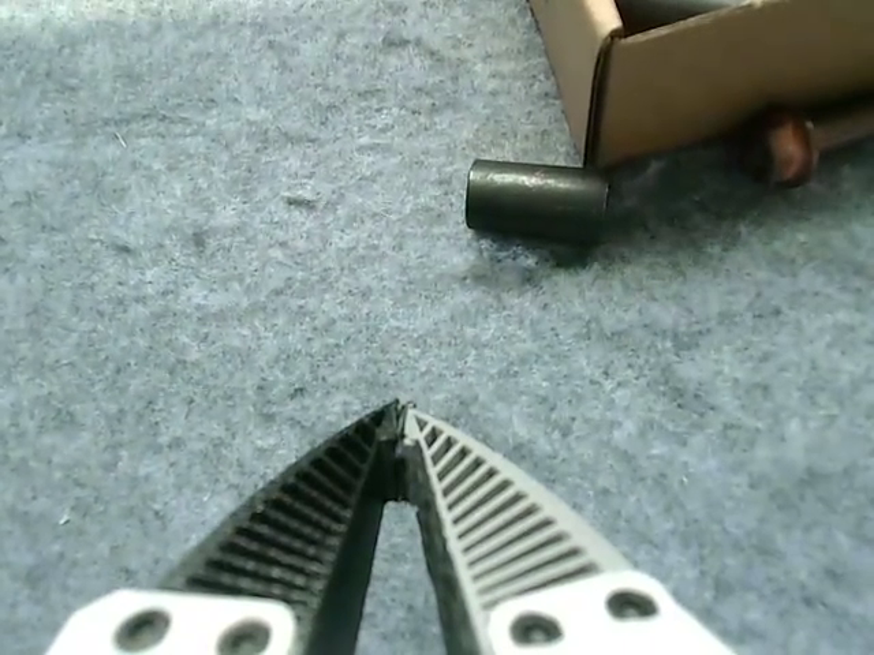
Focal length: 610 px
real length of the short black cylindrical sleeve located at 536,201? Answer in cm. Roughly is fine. Best guess, 3 centimetres.
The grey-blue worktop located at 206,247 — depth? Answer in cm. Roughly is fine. It's roughly 18 centimetres from the lens.
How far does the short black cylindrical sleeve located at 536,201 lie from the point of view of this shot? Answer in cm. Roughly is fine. The camera is 15 centimetres from the short black cylindrical sleeve located at 536,201.
